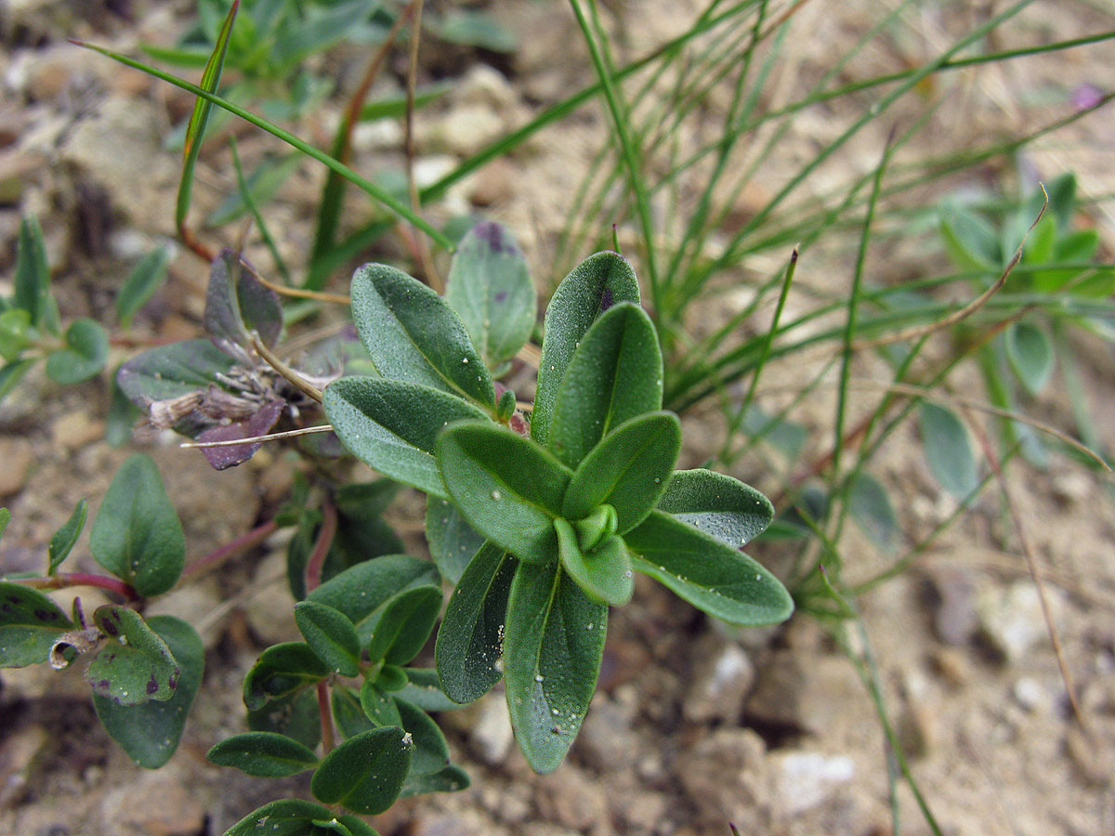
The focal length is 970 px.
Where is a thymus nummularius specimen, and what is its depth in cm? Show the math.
Pixel: (542, 477)
Edge pixels: (457, 254), (586, 709)
Apparent size = √((586 − 457)² + (709 − 254)²) = 473 px
Actual size ≈ 3.0 cm
Depth = focal length × actual size ÷ apparent size = 970 × 3.0 ÷ 473 = 6.2 cm
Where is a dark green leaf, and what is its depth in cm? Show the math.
Pixel: (551, 661)
Edge pixels: (546, 770), (553, 563)
Apparent size = √((553 − 546)² + (770 − 563)²) = 207 px
Actual size ≈ 1.3 cm
Depth = focal length × actual size ÷ apparent size = 970 × 1.3 ÷ 207 = 6.1 cm
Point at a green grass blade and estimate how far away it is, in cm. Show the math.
Pixel: (289, 139)
Edge pixels: (74, 39), (450, 243)
Apparent size = √((450 − 74)² + (243 − 39)²) = 428 px
Actual size ≈ 3.4 cm
Depth = focal length × actual size ÷ apparent size = 970 × 3.4 ÷ 428 = 7.7 cm
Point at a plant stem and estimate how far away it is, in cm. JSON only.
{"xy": [79, 581], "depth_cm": 7.1}
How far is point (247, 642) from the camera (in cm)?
8.9
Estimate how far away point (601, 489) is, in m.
0.061
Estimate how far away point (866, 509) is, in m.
0.103
